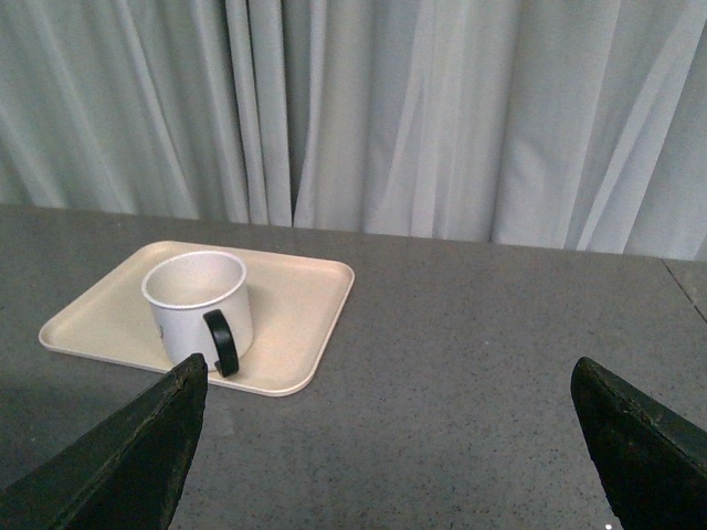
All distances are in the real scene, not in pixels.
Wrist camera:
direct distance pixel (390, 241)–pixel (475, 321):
20.6 centimetres
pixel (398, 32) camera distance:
48.8 centimetres
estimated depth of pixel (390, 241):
65.0 centimetres
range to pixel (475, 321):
48.9 centimetres
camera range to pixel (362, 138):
59.1 centimetres
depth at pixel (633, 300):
51.8 centimetres
